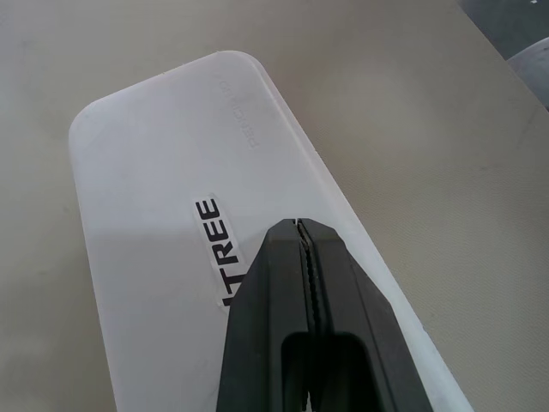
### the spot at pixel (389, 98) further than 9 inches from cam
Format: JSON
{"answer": false}

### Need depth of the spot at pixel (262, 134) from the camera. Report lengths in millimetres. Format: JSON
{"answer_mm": 118}

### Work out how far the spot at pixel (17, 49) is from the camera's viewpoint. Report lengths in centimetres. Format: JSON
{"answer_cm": 20.9}

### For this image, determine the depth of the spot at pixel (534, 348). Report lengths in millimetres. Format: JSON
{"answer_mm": 96}

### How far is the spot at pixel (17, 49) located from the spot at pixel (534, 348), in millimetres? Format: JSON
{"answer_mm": 295}

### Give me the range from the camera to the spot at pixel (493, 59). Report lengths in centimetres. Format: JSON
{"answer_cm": 14.1}

